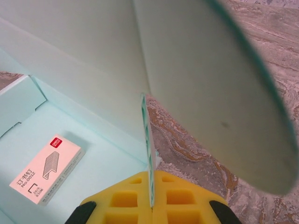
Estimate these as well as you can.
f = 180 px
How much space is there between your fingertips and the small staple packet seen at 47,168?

11.1 cm.

